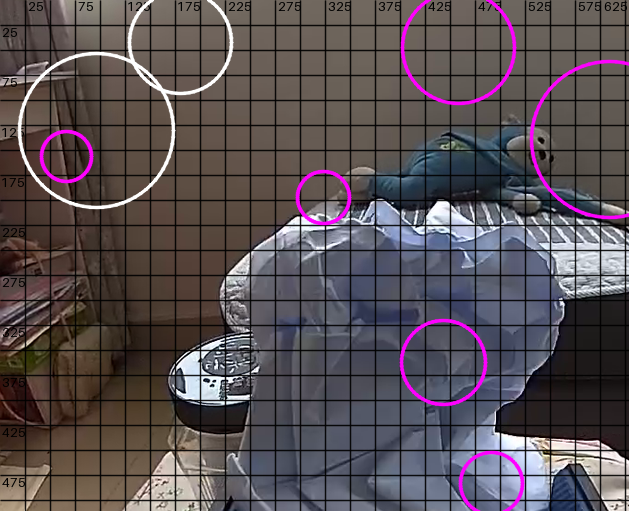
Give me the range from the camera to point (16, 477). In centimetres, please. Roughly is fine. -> 97 centimeters
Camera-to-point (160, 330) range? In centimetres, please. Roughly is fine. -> 142 centimeters
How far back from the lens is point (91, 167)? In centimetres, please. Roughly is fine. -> 129 centimeters
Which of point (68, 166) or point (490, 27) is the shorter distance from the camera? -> Point (490, 27)
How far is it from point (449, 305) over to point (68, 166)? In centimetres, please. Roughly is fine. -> 132 centimeters
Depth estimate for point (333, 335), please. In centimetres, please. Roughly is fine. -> 9 centimeters
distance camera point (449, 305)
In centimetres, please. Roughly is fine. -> 10 centimeters
